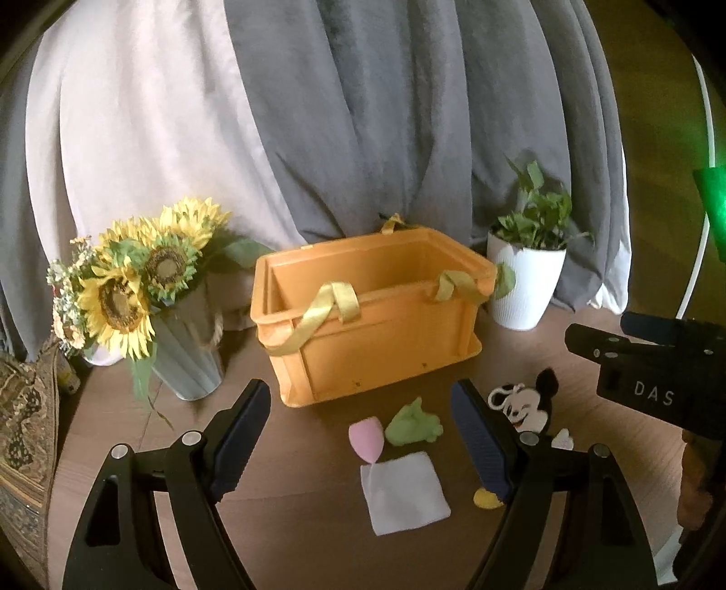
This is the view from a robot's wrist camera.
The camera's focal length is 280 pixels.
is point (493, 421) closer than 3.2 centimeters to the camera
Write 1 for yes and 0 for no.
0
How far apart are point (496, 255) and point (594, 335) in real space, point to point? (Unit: cm)
30.1 centimeters
Distance of point (479, 522) from the lens? (Unit: cm)
19.1 centimeters
Please tell me the depth of point (542, 356) as seen from the camera. (Unit: cm)
37.0 centimeters
camera to point (128, 405) distance pls
(Unit: cm)
33.0 centimeters
